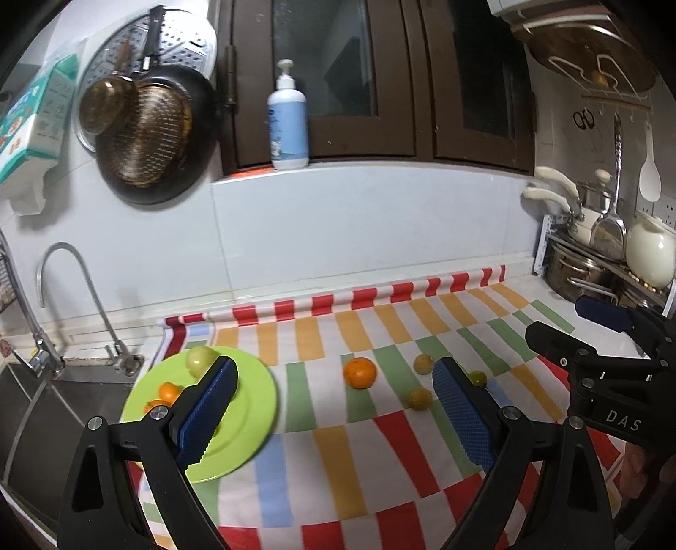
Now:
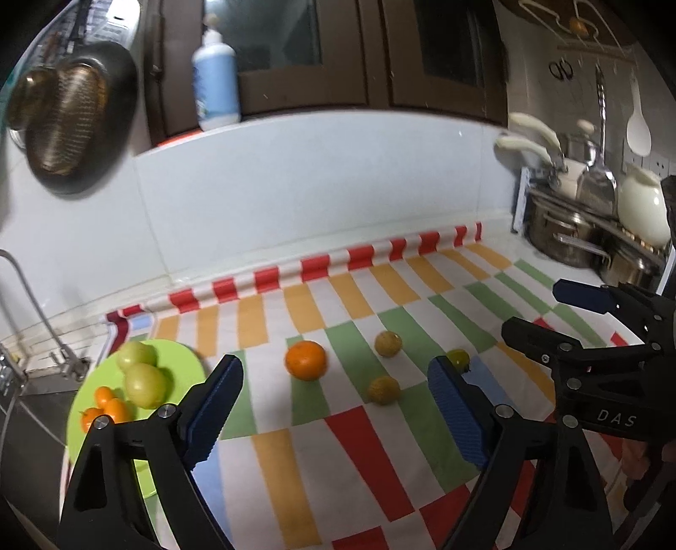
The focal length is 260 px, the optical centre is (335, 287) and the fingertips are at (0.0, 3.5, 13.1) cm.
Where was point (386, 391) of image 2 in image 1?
[421, 400]
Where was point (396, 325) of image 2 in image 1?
[430, 350]
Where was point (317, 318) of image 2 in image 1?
[365, 340]
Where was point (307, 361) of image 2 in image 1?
[362, 373]
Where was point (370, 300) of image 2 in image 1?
[409, 328]
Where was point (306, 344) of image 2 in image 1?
[361, 360]
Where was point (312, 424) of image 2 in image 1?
[363, 423]
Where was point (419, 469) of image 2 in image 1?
[445, 459]
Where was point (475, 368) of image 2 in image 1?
[491, 387]
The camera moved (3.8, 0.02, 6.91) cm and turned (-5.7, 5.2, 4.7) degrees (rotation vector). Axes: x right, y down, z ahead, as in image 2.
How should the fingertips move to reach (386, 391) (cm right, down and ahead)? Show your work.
In image 1: (421, 400)
Lens distortion: too large to triangulate
Depth ≈ 21.3 cm
Right of the camera ≈ 4.5 cm
Down from the camera ≈ 9.2 cm
Offset = (right, down, depth) - fingertips = (4.5, 9.2, 21.3) - (0.0, 3.5, 13.1) = (4.5, 5.7, 8.2) cm
Would closing now pinch that exact spot? no
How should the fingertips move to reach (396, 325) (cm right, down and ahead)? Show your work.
In image 1: (430, 350)
Lens distortion: too large to triangulate
Depth ≈ 30.6 cm
Right of the camera ≈ 7.4 cm
Down from the camera ≈ 4.6 cm
Offset = (right, down, depth) - fingertips = (7.4, 4.6, 30.6) - (0.0, 3.5, 13.1) = (7.4, 1.1, 17.5) cm
Would closing now pinch that exact spot? no
